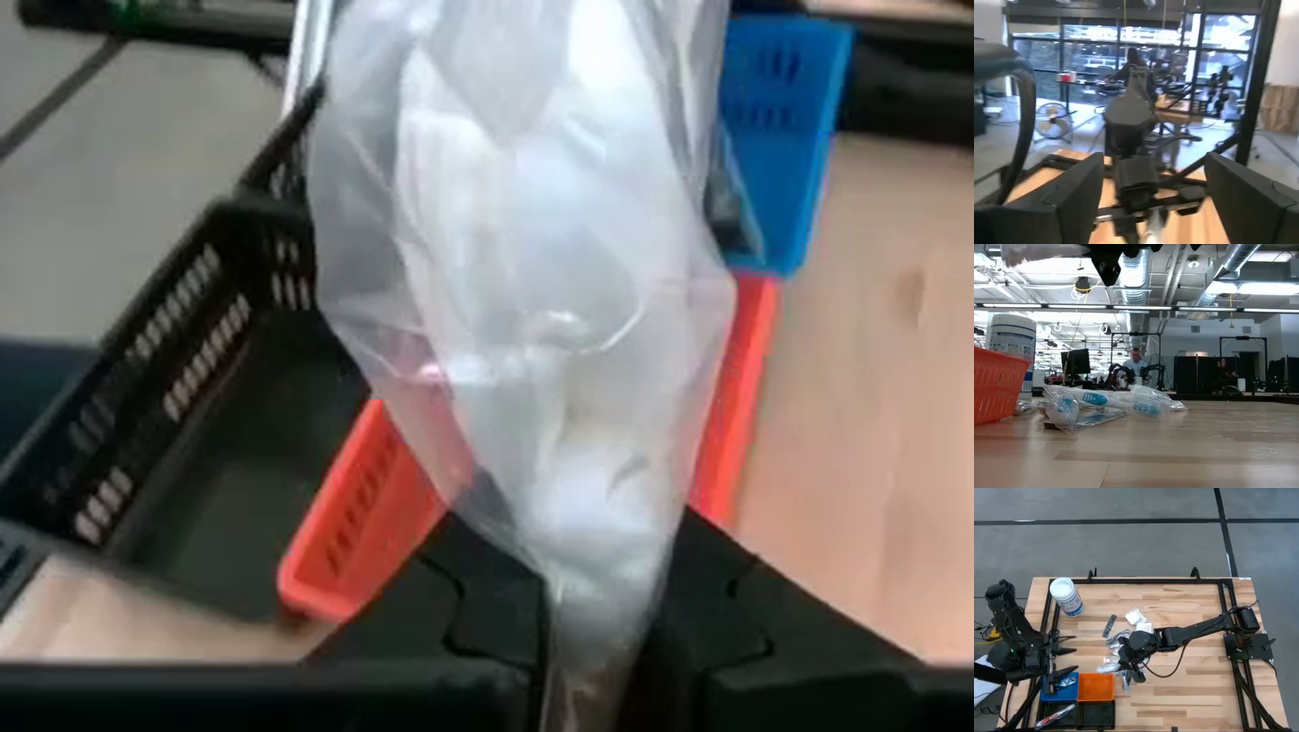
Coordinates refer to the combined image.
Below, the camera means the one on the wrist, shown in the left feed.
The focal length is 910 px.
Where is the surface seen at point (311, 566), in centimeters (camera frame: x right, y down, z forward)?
(-5.0, 5.6, 25.9)

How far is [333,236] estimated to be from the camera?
0.096m

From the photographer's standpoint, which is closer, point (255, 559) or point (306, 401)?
point (255, 559)

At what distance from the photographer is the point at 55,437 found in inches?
11.94

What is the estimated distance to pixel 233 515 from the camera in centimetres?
33.0

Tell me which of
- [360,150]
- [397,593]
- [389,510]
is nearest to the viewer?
[397,593]

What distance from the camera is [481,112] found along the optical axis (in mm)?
86

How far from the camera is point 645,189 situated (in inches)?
3.32

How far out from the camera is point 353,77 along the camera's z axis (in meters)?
0.095

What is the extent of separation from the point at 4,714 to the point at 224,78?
2.019 m

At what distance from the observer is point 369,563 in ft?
0.939

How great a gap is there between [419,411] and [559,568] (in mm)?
21

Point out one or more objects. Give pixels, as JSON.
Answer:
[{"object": "clear-wrapped white packet", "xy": [542, 238]}]

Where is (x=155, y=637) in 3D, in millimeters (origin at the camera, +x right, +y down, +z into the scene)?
(-111, 91, 305)

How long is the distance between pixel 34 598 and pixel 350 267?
0.283 m

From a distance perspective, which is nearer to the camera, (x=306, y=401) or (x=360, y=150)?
(x=360, y=150)

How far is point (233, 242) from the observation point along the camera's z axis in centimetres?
36.8

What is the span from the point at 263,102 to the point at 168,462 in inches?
63.26
